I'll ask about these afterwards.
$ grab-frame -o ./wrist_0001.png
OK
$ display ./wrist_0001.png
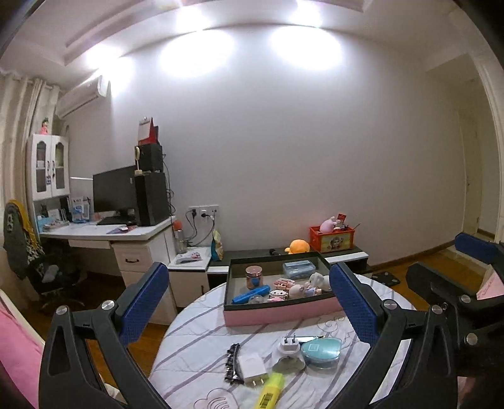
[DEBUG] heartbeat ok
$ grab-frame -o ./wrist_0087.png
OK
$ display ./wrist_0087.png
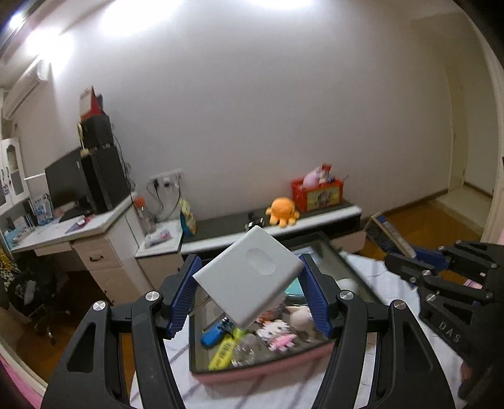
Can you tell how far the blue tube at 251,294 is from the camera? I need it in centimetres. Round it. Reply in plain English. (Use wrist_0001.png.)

Measured from the camera, the blue tube at 251,294 is 44 cm away.

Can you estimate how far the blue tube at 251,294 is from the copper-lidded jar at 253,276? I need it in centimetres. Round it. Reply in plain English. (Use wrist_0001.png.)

The distance of the copper-lidded jar at 253,276 from the blue tube at 251,294 is about 5 cm.

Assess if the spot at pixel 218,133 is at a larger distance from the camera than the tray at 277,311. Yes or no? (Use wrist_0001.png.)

Yes.

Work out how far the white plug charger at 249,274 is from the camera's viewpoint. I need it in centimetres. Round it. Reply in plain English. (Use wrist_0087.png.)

The z-distance from the camera to the white plug charger at 249,274 is 9 cm.

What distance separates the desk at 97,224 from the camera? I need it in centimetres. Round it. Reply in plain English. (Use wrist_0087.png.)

The camera sees the desk at 97,224 at a depth of 76 cm.

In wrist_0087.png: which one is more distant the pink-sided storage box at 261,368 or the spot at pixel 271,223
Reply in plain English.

Measured from the camera, the farther of the pink-sided storage box at 261,368 and the spot at pixel 271,223 is the spot at pixel 271,223.

